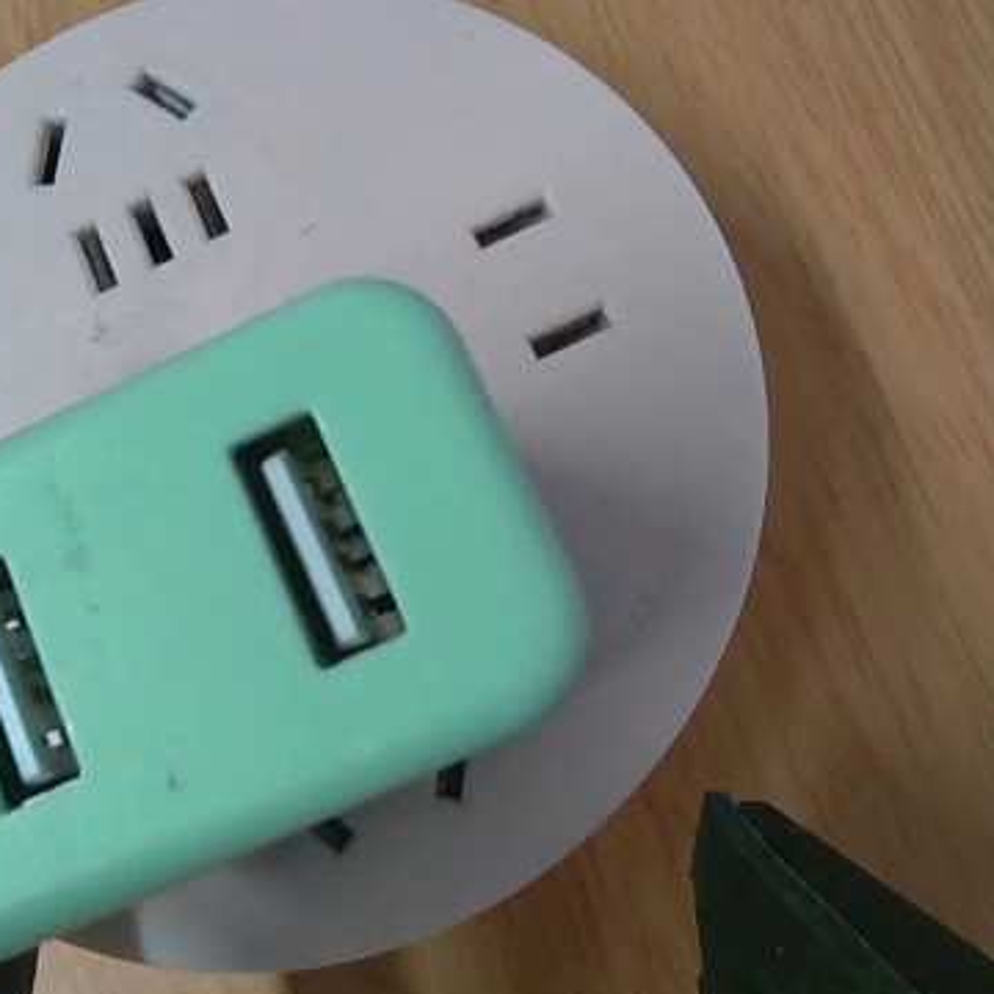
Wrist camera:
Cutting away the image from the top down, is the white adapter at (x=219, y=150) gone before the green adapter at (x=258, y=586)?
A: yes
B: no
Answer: A
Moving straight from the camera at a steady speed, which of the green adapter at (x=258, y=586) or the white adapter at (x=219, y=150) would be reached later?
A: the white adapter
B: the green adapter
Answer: A
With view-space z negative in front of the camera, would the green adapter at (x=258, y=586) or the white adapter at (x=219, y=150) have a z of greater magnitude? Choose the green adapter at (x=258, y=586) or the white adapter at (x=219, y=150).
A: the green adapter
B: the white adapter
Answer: B
